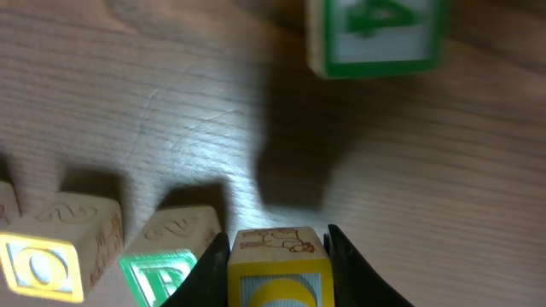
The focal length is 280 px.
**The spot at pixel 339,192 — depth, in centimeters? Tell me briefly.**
From the viewpoint of this photo, the spot at pixel 339,192 is 12.1 cm away.

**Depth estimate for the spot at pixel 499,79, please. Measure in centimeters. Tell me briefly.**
The spot at pixel 499,79 has a depth from the camera of 10.1 cm.

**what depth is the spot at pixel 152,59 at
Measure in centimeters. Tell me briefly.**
Measured from the camera, the spot at pixel 152,59 is 10.3 cm away.

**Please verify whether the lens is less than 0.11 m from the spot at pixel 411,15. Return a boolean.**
True

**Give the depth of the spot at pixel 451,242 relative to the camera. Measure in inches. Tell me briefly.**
Seen from the camera, the spot at pixel 451,242 lies at a depth of 5.1 in.

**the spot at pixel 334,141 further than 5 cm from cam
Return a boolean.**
True

